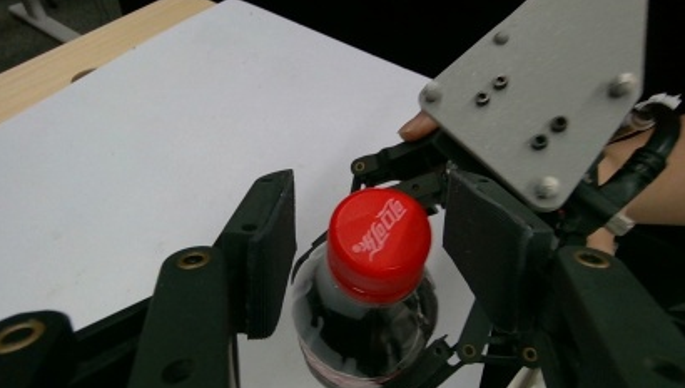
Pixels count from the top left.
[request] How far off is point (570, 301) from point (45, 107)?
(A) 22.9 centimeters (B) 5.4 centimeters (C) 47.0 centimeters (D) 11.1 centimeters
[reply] C
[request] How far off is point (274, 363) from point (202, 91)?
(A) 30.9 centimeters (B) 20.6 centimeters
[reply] A
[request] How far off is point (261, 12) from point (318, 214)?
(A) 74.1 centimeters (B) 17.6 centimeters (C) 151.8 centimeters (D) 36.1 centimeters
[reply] D
